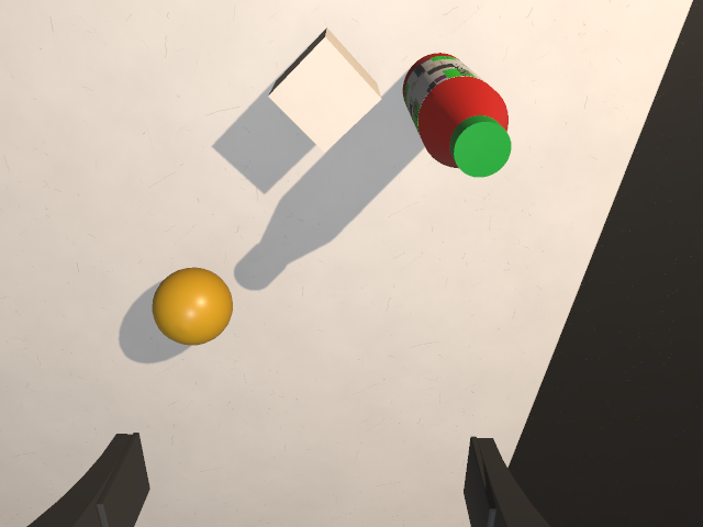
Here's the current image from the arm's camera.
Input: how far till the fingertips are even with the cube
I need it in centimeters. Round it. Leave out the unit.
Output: 29
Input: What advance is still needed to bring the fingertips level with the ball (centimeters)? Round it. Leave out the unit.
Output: 29
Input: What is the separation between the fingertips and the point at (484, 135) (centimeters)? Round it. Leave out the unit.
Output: 21
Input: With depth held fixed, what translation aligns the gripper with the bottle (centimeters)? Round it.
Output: 7 right, 4 up
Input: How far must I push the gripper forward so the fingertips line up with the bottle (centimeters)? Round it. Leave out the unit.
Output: 22
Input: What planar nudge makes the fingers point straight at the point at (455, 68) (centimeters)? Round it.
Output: 7 right, 6 up
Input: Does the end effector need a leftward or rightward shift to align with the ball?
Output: left
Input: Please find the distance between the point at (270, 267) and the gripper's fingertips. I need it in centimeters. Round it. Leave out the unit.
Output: 38
